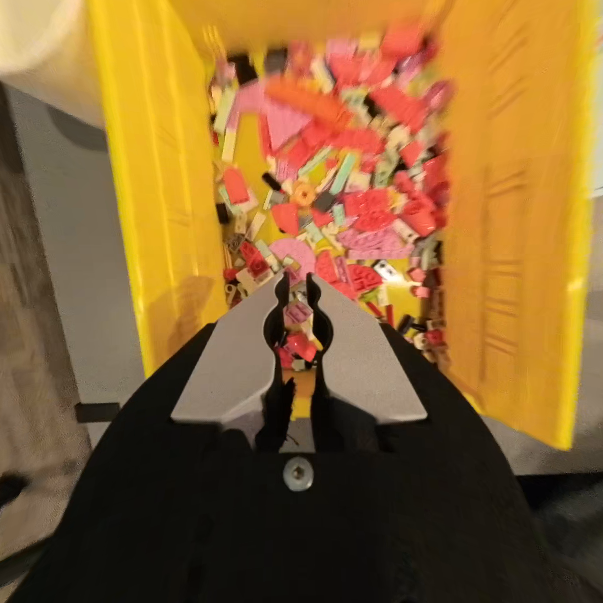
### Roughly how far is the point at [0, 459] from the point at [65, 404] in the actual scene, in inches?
Estimated: 17.8 in.

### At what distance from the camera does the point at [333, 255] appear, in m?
0.215 m, roughly.

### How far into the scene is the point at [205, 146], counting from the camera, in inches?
I'd say 7.8 in.

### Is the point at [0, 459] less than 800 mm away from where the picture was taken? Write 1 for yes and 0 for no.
0

